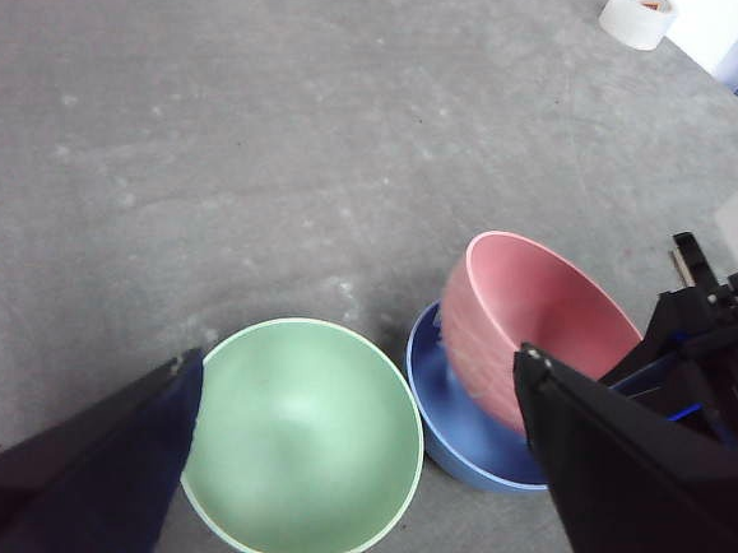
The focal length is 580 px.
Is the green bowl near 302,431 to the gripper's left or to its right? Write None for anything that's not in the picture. Left.
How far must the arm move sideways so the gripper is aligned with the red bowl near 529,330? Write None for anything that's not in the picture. Right: 13.0 cm.
